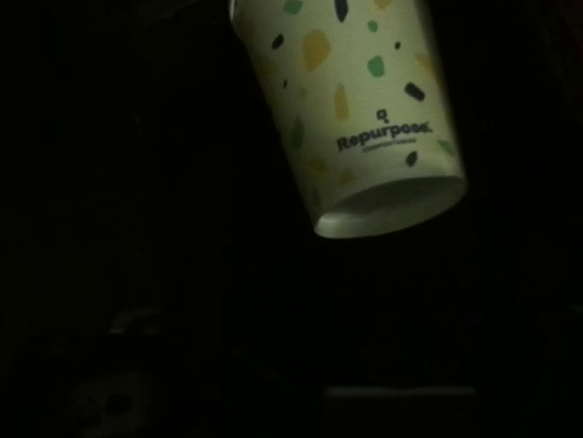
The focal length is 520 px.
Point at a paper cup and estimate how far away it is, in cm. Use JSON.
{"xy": [330, 19], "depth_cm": 20.1}
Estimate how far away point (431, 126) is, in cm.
18.8
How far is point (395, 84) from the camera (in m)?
0.190
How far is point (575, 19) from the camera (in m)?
0.153
